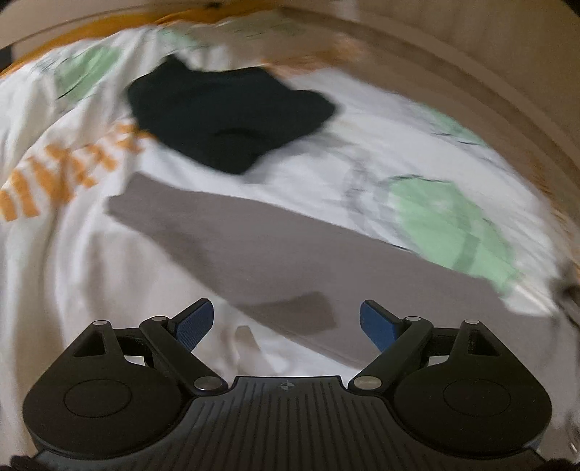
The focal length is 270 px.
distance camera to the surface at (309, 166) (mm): 336
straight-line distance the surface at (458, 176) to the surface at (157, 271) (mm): 528
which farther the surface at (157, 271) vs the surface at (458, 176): surface at (458, 176)
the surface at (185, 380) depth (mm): 61
